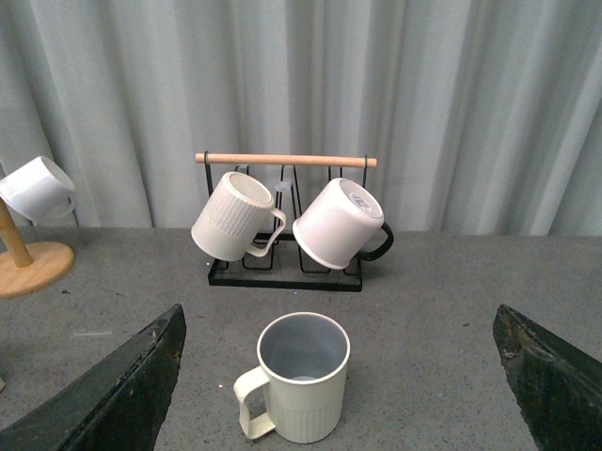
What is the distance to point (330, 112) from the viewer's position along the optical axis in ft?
2.060

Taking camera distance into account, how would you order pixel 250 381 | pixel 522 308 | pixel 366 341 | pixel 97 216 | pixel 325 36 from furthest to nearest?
pixel 97 216 → pixel 325 36 → pixel 522 308 → pixel 366 341 → pixel 250 381

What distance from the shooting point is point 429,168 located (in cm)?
64.1

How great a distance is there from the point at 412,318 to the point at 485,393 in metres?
0.125

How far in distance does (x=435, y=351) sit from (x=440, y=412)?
3.19 inches

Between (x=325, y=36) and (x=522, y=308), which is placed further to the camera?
(x=325, y=36)

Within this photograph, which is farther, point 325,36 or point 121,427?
point 325,36

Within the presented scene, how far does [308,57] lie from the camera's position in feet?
1.898

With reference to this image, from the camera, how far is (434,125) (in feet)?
1.976

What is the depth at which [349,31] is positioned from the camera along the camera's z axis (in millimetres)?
545

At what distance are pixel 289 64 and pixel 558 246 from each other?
21.85 inches

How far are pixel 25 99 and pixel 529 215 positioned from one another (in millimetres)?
876

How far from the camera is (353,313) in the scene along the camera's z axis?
505 millimetres

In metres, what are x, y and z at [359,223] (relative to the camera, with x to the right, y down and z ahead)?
(0.070, -0.008, 0.451)

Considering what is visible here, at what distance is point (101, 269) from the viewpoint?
23.10 inches

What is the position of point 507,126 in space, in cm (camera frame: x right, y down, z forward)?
(32.8, -16.6, 59.3)

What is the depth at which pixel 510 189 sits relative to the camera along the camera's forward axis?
25.97 inches
